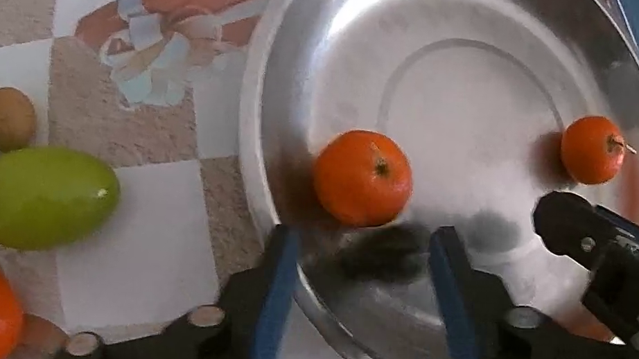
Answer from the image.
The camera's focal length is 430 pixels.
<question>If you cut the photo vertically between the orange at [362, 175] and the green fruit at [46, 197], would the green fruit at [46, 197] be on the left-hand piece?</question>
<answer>yes</answer>
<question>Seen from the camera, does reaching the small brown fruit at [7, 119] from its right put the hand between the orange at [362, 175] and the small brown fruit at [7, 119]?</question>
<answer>yes</answer>
